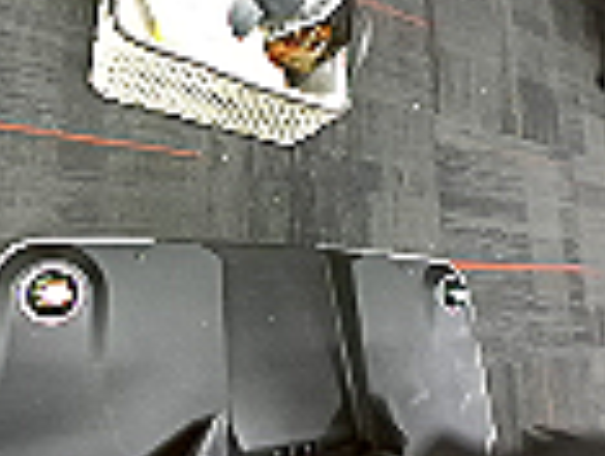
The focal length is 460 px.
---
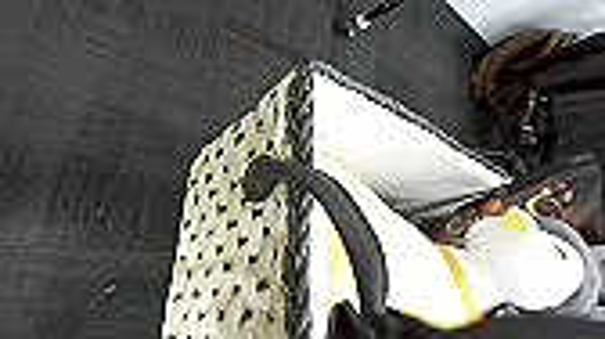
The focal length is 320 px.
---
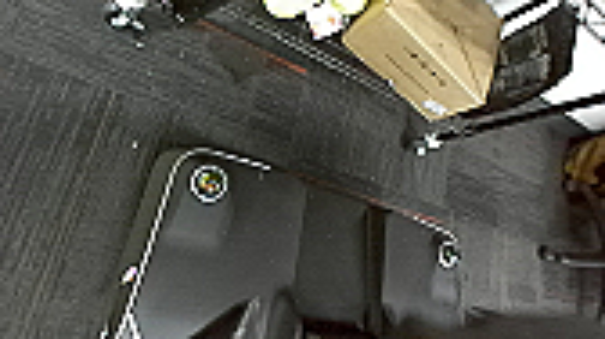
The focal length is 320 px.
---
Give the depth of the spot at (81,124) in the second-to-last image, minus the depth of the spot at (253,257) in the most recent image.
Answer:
0.197 m
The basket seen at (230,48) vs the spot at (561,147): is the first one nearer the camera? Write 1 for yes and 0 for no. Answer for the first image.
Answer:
1
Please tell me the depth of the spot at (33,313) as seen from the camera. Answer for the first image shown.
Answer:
~0.412 m
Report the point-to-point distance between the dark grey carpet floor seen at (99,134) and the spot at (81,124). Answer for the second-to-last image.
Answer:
~0.039 m
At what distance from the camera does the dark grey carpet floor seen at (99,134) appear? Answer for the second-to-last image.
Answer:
~0.708 m
